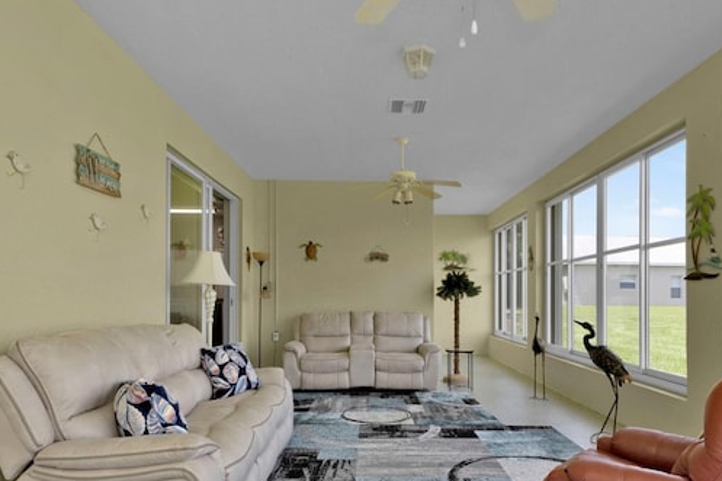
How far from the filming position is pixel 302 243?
747 centimetres

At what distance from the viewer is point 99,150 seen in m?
3.27

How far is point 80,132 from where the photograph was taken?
120 inches

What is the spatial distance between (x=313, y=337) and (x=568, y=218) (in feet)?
11.7

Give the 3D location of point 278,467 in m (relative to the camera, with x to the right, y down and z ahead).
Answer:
(-0.55, 1.52, 3.45)

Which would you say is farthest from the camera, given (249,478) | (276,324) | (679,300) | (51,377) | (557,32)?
(276,324)

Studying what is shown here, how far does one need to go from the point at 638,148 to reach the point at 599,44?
5.47 feet

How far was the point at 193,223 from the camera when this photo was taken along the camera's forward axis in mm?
5292

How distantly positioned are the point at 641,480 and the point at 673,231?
285 cm

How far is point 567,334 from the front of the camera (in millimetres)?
6408

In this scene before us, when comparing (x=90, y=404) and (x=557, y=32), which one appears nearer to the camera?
(x=90, y=404)

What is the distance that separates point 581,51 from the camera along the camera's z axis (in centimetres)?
342

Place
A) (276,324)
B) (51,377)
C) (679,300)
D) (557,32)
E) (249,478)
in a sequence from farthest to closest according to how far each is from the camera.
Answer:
(276,324), (679,300), (557,32), (249,478), (51,377)

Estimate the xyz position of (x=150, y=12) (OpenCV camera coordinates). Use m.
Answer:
(-1.19, -1.28, 3.04)

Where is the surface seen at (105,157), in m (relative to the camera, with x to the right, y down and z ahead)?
(-1.59, -0.51, 3.31)

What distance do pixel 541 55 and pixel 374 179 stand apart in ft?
13.0

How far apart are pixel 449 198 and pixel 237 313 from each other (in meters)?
3.86

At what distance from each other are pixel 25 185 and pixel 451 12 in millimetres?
2388

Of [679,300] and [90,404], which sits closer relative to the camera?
[90,404]

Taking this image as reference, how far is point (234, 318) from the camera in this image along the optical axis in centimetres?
665

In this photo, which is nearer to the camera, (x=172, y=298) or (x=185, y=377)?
(x=185, y=377)

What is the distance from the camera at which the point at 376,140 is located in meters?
5.45

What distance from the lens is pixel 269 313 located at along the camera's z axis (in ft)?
24.1
